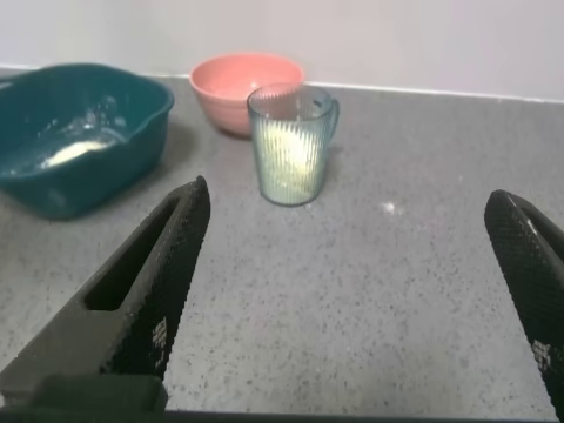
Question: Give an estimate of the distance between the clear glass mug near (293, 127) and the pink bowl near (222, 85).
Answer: 0.242 m.

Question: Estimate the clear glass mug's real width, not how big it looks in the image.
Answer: 0.074 m.

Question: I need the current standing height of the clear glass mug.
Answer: 0.109 m.

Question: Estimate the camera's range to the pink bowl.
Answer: 0.536 m.

